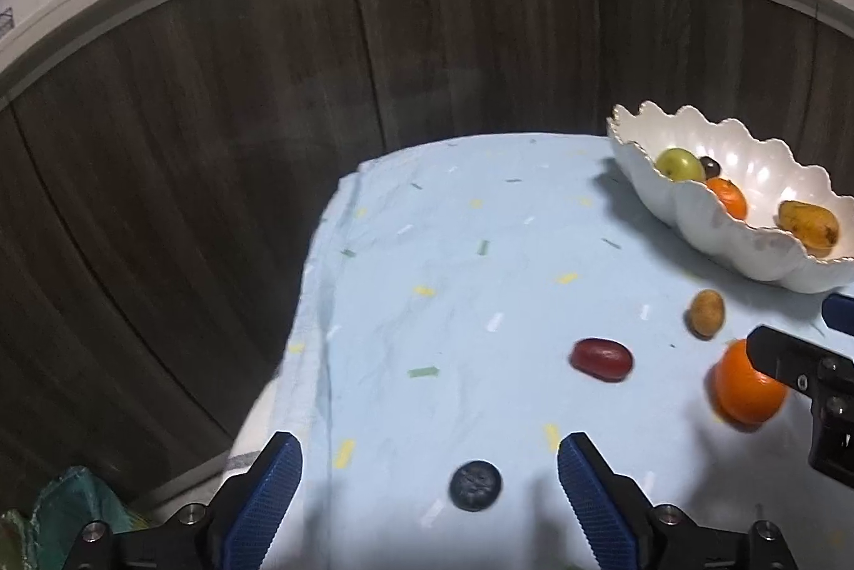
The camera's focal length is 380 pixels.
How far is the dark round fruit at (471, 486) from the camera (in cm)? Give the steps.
Actual size ≈ 2.1 cm
Edges: (449, 486), (501, 486)
Size in the image = 501 − 449 = 52 px
Depth = focal length × actual size ÷ size in the image = 380 × 2.1 ÷ 52 = 15.3 cm
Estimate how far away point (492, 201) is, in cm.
30.5
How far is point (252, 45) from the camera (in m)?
0.283
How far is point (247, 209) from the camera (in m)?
0.400
